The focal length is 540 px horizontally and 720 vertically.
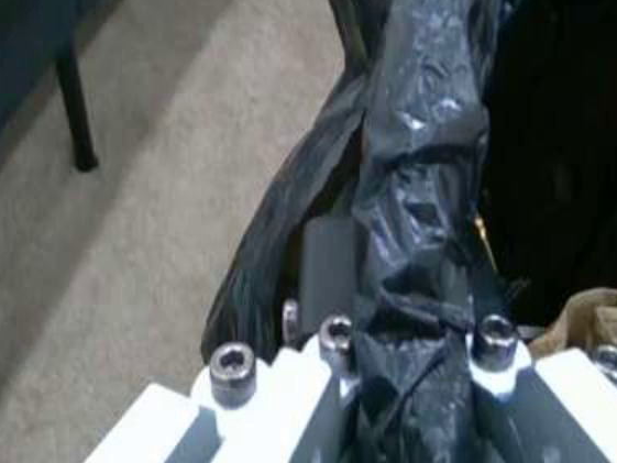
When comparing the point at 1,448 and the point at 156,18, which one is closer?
the point at 1,448

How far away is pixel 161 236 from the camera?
70.6cm

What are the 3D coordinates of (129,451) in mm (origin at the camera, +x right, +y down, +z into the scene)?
(-25, 23, 76)

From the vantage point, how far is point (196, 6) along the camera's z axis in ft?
3.044

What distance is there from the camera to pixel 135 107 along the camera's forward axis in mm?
799

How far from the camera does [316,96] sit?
878 mm

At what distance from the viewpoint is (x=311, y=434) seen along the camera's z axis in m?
0.081

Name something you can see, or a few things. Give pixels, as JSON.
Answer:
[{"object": "crinkled black bag", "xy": [421, 88]}]

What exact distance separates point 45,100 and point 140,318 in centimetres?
30.5

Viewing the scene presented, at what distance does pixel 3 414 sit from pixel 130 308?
0.150 metres

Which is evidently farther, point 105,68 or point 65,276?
point 105,68

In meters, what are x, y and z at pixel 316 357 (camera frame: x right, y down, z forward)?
(0.001, 0.017, 0.097)

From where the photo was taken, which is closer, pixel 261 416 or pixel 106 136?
pixel 261 416

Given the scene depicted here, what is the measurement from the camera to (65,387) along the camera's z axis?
60.0cm

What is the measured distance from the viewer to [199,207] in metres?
0.736

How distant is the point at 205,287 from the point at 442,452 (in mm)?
617

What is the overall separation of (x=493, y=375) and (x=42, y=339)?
0.626 metres

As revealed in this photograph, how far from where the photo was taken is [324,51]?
93.2cm
